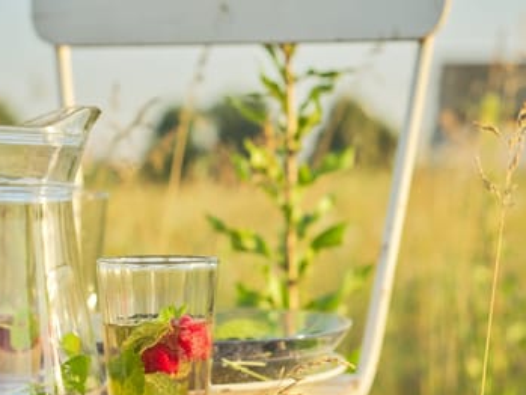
Guess how far the mint sprig @ (134,367) is from the lens.
approx. 1.17 metres

Guess how far the drinking glass @ (157,346) is from the lens.
approx. 1.17 metres

Guess how far the green plant stem @ (291,178) is from the lens.
approx. 1.64 metres

Guess how far the point at (296,157) is from the lens.
approx. 1.64 metres

Guess how far the point at (58,261) is from the lens.
approx. 1.25 metres

